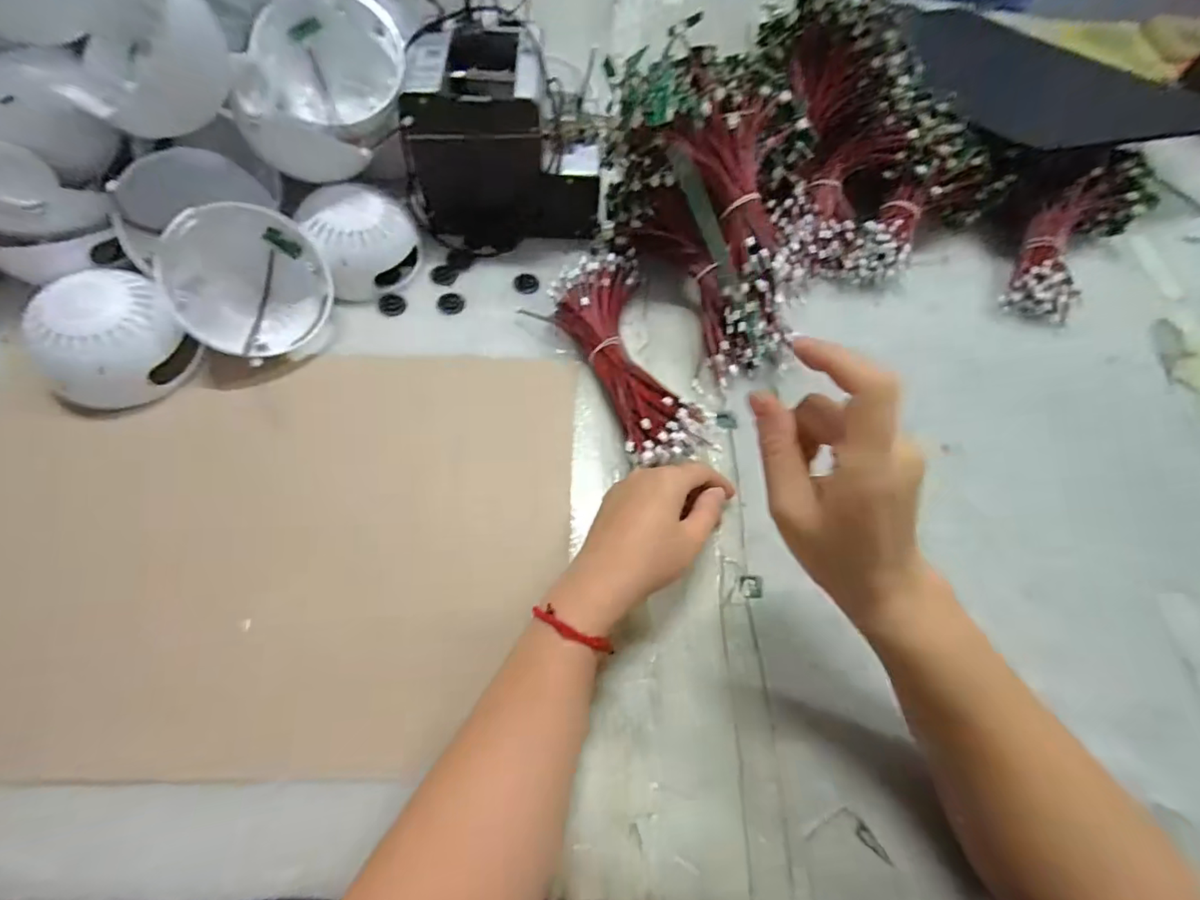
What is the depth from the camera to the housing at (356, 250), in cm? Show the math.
Opposite edges: (333, 184), (390, 291)
True size across the view ≈ 11.2 cm
Apparent size = √((390 − 333)² + (291 − 184)²) = 121 px
Focal length ≈ 530 px
Distance from the camera = focal length × true size / apparent size = 530 × 11.2 / 121 = 49.1 cm
